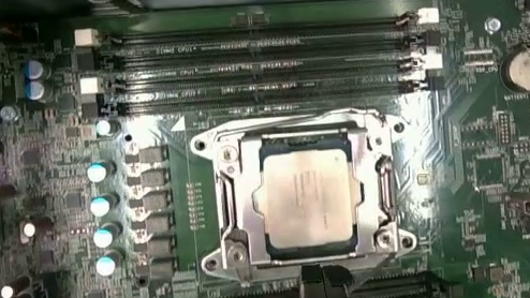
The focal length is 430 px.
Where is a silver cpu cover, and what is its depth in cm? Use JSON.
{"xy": [304, 181], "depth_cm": 19.3}
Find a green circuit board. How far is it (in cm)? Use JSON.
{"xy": [483, 143], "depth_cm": 21.0}
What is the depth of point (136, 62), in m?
0.190
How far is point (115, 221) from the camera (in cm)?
19.3
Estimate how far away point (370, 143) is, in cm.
19.8
